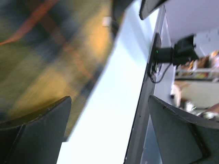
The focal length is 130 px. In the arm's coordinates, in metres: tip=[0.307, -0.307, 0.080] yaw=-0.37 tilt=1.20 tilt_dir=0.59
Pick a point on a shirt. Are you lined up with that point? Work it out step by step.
Shirt: at (51, 51)
Where the gripper would land if lowered straight down: (78, 94)
Gap right in the image ~ -0.042 m
Gap up in the image ~ 0.049 m
Image right, in the arm's axes = (cos(yaw), sin(yaw)) = (cos(-0.37), sin(-0.37)) = (0.932, -0.362)
Image up, in the arm's axes = (-sin(yaw), cos(yaw)) = (0.362, 0.932)
Move = gap right * image right + gap up * image up = -0.042 * (0.932, -0.362) + 0.049 * (0.362, 0.932) = (-0.021, 0.061) m
Target = tip + move = (0.307, -0.307) + (-0.021, 0.061) = (0.286, -0.246) m
Length of the move = sqrt((-0.021)**2 + 0.061**2) = 0.065 m
Lined up (within 0.02 m)? 0.065 >= 0.02, so no
